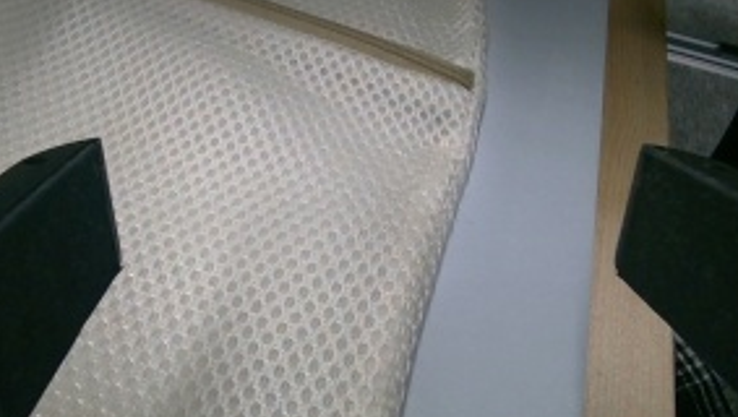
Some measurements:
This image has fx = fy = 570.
Point x=243, y=368 is at a depth of 131 millimeters.
The distance between the lens and point x=288, y=32 is 186 millimeters.
Of point x=457, y=410 and point x=632, y=131, the shallower in depth is point x=457, y=410.
Along the camera's viewing axis, point x=556, y=43 is 217 millimeters out.
Of point x=702, y=209 and point x=155, y=92, the shallower in depth is point x=702, y=209.
Point x=457, y=410 and point x=155, y=92 sit about 124 millimeters from each other.
